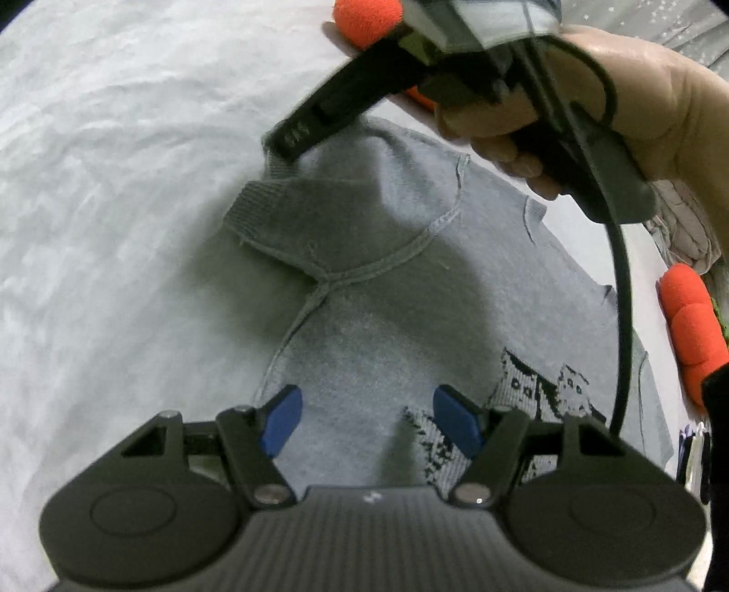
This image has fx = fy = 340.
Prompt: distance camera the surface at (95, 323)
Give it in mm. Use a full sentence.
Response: The picture puts the surface at (95, 323) at a depth of 120 mm.

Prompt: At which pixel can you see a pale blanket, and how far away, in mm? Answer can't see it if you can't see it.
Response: (114, 182), 143 mm

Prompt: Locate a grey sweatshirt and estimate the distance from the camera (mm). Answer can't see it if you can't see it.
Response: (387, 292), 202 mm

